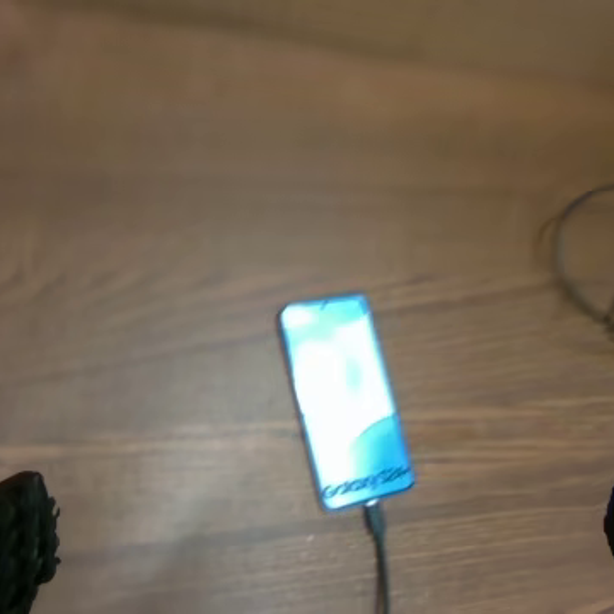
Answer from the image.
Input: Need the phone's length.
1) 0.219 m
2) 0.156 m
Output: 2
